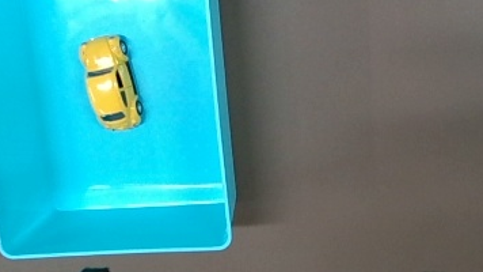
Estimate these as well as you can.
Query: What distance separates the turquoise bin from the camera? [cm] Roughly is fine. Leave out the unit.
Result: 63
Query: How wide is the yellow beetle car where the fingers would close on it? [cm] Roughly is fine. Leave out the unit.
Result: 5
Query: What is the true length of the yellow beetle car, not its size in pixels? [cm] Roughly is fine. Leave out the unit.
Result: 11
